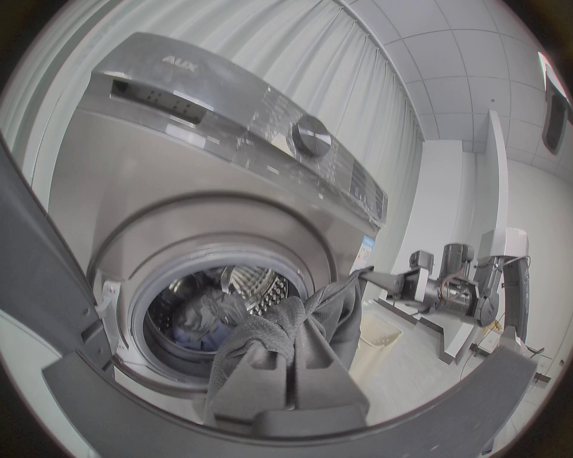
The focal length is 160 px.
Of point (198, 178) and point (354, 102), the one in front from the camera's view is point (198, 178).
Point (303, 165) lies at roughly 8 inches from the camera.
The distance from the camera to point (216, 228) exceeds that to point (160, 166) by 2 inches.
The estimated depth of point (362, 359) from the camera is 19 inches.
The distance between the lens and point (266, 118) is 6 inches.
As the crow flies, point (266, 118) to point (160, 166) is 5 inches.
